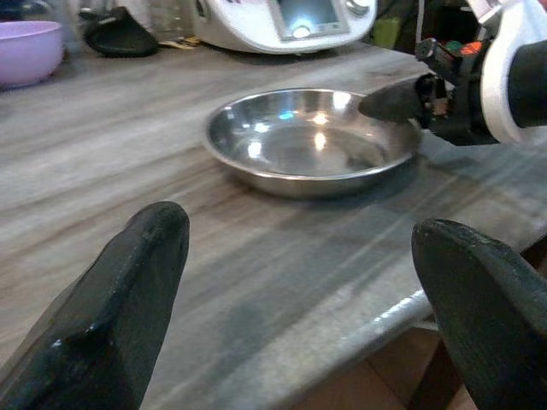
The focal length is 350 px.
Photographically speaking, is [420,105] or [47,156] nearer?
[420,105]

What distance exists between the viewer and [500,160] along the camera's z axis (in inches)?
10.42

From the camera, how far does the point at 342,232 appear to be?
0.203 meters

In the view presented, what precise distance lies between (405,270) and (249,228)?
0.294 ft

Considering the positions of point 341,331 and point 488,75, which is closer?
point 341,331

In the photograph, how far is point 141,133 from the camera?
32.0 centimetres

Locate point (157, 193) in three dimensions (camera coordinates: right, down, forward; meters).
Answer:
(-0.083, -0.007, 0.240)

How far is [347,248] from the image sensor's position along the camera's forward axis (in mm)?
193

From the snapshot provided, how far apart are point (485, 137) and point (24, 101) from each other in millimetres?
464

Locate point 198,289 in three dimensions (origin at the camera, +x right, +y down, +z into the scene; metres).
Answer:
(-0.039, 0.042, 0.171)

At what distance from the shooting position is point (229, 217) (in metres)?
0.216

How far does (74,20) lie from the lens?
0.543 m

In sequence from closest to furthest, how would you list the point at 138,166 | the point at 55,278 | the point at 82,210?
1. the point at 55,278
2. the point at 82,210
3. the point at 138,166

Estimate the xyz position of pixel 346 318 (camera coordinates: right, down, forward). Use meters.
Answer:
(0.031, 0.052, 0.158)

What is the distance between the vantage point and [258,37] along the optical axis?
0.467 metres

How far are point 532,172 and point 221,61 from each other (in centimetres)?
41.3

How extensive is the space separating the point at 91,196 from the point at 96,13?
44.5cm

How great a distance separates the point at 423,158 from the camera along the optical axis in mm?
267

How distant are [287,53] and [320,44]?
0.054m

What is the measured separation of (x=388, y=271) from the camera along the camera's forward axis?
179 millimetres

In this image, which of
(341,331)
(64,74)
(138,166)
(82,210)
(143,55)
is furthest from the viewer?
(143,55)

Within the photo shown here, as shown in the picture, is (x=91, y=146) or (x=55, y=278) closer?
(x=55, y=278)

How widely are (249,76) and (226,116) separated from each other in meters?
0.188
